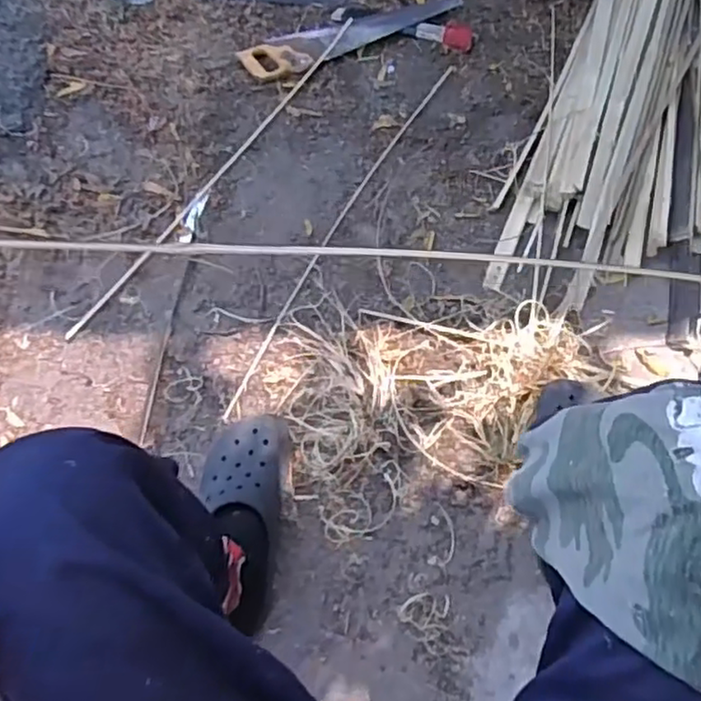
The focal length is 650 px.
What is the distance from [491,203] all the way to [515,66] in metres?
0.389

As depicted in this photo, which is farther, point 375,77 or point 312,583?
point 375,77

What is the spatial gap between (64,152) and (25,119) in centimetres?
11.2

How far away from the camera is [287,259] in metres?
1.188

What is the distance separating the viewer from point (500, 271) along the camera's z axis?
1.157 metres

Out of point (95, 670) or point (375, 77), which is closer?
point (95, 670)

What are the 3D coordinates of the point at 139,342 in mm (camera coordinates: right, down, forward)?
(-345, -20, 1159)

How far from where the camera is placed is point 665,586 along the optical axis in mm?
413

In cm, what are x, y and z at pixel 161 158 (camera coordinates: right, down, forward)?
(-37.3, -38.7, 133.3)

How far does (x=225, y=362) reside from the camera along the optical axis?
3.673 feet

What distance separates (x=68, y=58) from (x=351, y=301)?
2.799 ft

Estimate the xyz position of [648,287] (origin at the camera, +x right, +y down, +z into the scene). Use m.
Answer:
(0.532, -0.110, 1.096)

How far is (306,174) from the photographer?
1304 millimetres

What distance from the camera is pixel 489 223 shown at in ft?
3.984

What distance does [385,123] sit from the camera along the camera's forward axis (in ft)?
4.398

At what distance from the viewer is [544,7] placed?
140.5 centimetres

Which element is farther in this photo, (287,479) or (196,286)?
(196,286)

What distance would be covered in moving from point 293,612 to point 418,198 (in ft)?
2.447

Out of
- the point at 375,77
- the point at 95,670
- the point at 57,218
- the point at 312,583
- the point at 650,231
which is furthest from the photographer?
the point at 375,77

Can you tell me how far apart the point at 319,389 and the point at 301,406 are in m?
0.037

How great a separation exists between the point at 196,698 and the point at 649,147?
46.52 inches

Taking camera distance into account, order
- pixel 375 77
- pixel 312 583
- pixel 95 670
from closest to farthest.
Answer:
pixel 95 670 → pixel 312 583 → pixel 375 77

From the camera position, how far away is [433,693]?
0.887m
